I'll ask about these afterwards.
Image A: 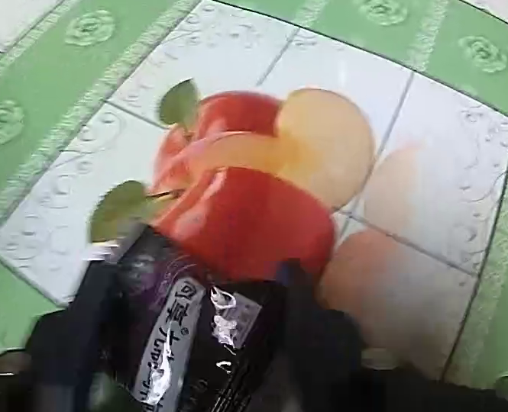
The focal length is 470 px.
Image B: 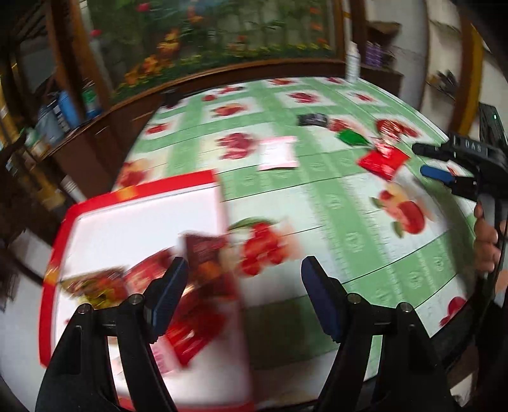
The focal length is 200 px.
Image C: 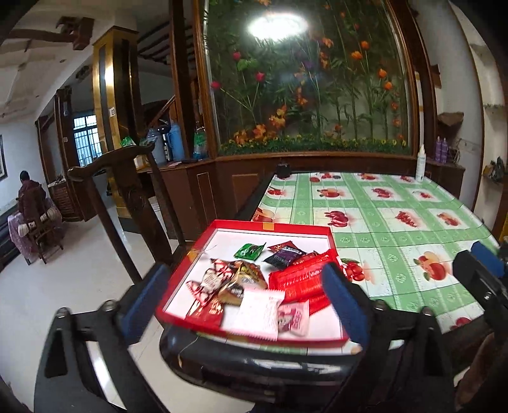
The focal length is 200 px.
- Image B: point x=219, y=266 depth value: 16 centimeters.
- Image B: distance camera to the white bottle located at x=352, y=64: 49 centimeters.
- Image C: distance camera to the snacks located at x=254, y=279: 26 centimeters.
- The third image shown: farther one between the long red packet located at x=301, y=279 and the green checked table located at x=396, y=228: The green checked table.
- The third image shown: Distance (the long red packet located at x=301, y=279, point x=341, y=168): 139 centimeters.
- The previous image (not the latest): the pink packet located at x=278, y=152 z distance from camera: 28 centimeters.
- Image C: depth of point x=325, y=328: 21 centimeters.
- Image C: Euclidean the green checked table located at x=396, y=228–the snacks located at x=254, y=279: 39 centimeters.
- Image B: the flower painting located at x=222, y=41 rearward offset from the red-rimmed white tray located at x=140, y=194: 71 centimeters.
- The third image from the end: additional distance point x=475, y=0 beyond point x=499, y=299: 6 centimeters.
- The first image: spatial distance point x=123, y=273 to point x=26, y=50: 12 centimeters.
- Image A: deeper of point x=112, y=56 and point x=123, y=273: Point x=112, y=56.
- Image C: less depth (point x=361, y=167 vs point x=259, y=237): Point x=259, y=237.
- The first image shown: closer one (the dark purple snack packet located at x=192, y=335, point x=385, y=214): The dark purple snack packet located at x=192, y=335.
